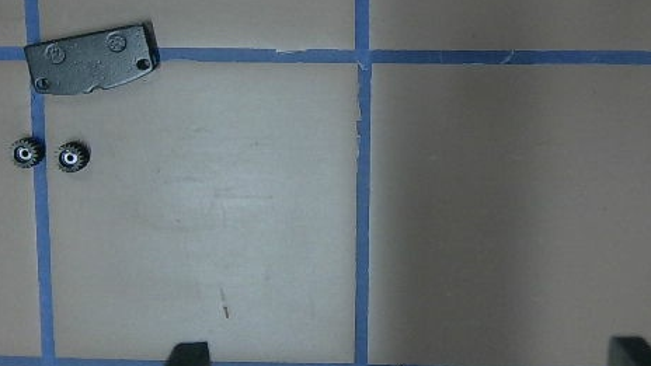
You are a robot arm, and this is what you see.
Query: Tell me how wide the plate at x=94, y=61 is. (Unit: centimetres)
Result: 4.1 cm
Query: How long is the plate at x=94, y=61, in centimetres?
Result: 9.3 cm
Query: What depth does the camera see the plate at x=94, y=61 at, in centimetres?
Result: 46.4 cm
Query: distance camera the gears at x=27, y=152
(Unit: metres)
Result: 0.477 m
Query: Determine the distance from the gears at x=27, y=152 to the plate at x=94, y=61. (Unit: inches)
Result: 3.4 in
